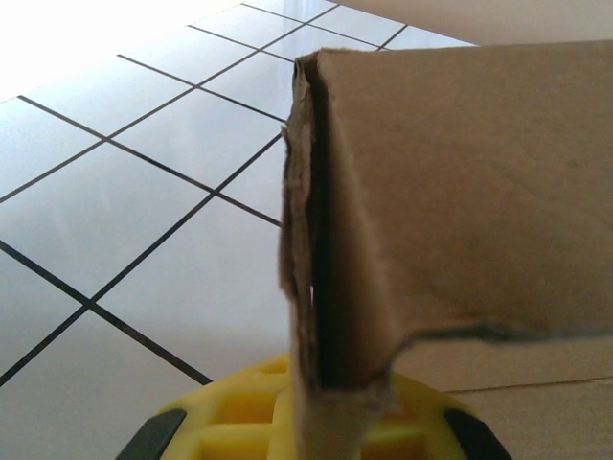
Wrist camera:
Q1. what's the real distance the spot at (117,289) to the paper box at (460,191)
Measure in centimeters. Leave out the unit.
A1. 19.4

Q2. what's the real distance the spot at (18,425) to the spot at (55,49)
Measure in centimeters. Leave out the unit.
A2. 29.5

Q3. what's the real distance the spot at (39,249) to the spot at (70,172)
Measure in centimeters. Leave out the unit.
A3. 6.6

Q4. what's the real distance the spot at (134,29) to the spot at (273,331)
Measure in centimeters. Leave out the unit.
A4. 34.2

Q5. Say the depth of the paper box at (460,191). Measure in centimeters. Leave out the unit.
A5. 4.3

